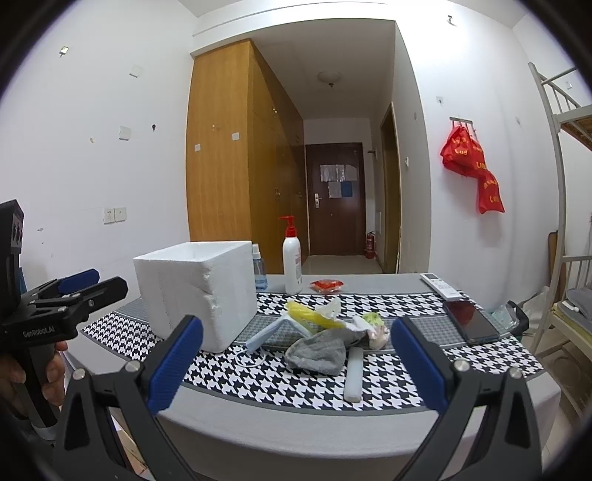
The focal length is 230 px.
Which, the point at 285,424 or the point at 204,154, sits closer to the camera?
the point at 285,424

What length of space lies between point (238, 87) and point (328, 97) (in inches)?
74.06

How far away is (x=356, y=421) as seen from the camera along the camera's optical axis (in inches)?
7.71

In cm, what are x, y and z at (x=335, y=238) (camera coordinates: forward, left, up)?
(409.5, -70.6, 25.0)

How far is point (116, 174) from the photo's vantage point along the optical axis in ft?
3.26

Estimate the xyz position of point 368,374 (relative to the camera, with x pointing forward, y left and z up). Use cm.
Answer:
(27.4, -10.1, -17.3)

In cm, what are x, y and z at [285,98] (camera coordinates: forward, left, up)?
(248.4, 15.2, 200.3)

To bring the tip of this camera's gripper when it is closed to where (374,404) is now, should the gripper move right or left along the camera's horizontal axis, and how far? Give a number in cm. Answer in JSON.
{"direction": "right", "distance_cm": 9.4}

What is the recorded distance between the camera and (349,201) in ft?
12.82

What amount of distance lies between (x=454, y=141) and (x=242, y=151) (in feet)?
4.92

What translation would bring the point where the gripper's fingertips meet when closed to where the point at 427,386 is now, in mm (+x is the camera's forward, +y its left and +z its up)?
(-64, -49, -15)

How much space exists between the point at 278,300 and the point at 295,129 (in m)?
3.31

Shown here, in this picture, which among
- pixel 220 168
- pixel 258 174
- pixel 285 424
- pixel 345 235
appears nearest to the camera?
pixel 285 424

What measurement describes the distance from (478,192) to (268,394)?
1.67 metres

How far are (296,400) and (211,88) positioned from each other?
214.0cm

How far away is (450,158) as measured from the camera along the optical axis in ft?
3.55

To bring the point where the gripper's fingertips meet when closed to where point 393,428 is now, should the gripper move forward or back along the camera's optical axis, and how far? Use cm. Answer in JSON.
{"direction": "forward", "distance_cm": 4.6}

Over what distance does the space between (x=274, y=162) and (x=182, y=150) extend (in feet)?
3.08

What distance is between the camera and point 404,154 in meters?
1.75

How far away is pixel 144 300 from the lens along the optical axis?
0.35m

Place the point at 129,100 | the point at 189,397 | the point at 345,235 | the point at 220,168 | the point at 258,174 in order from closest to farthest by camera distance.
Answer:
the point at 189,397 → the point at 129,100 → the point at 220,168 → the point at 258,174 → the point at 345,235

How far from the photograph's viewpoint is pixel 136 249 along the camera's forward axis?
1211 mm

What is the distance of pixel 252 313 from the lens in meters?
0.46

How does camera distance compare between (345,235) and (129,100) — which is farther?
(345,235)

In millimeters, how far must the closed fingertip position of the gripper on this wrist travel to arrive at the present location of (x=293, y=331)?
303

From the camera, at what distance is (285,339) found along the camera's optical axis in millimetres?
383

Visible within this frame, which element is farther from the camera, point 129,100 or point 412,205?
point 412,205
